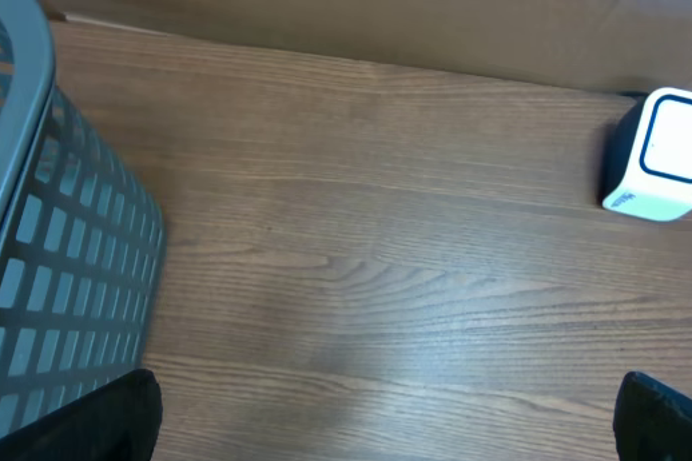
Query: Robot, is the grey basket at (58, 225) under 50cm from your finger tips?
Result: yes
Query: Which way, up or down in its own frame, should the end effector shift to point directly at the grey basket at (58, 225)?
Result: down
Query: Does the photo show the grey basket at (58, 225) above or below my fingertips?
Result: above
